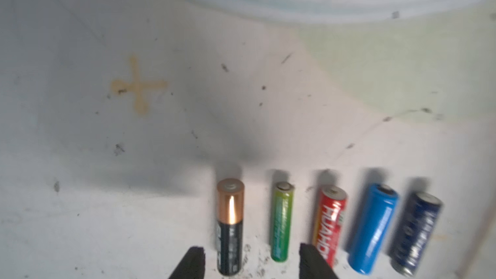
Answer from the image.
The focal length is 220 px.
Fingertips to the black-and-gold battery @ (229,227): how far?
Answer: 1.7 cm.
